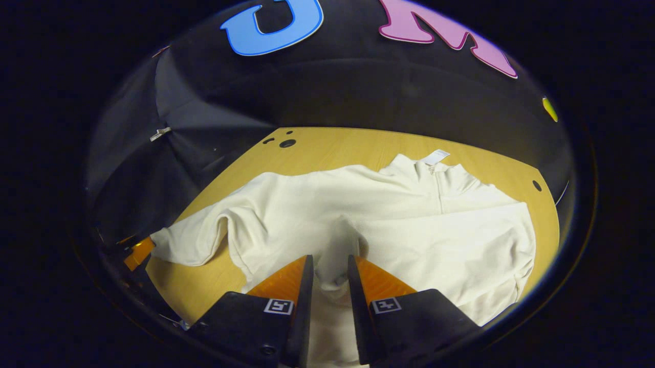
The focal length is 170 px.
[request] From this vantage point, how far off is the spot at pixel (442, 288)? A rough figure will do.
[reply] ~5 inches.
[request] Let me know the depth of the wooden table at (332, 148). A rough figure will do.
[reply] ~17 inches.
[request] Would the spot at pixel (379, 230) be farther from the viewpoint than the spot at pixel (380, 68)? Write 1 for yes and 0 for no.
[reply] 0
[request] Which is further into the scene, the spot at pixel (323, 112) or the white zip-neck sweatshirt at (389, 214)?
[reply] The spot at pixel (323, 112).
